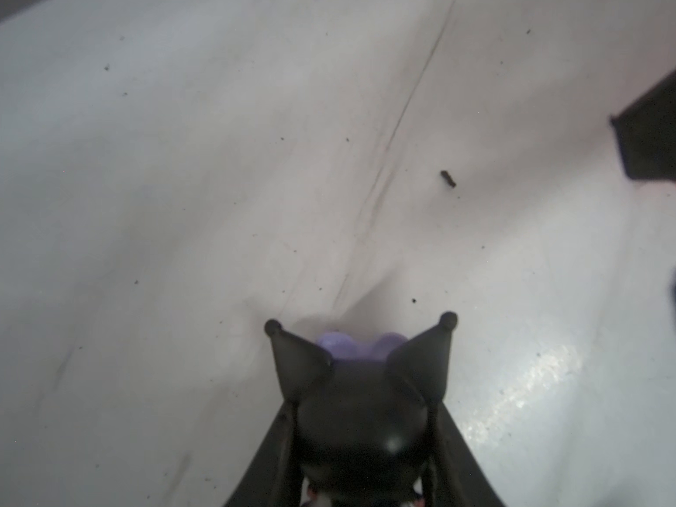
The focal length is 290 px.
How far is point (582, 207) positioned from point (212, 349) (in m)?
0.146

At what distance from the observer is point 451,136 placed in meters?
0.113

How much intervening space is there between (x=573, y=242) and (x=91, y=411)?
7.10 inches

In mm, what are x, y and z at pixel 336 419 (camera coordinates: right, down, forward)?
(0, 36, 70)

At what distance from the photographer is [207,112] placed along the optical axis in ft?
0.394

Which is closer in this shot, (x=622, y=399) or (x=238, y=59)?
(x=622, y=399)

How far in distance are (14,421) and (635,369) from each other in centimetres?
21.4

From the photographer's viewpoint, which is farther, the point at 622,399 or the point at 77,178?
the point at 77,178

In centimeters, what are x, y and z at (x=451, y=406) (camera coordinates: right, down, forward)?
(4.0, 4.9, 10.1)

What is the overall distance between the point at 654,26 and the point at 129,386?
249 millimetres

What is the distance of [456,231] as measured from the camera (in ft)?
0.354

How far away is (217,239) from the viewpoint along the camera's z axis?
0.372 ft

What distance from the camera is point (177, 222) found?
11.5 centimetres

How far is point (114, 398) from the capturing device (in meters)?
0.109

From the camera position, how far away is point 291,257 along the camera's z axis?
0.111m

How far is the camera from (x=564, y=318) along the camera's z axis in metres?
0.101

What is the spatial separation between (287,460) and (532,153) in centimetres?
12.6

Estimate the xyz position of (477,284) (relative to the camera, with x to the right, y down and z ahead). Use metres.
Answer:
(0.052, 0.010, 0.105)

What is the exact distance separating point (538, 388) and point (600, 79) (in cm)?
12.0

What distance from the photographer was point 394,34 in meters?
0.120
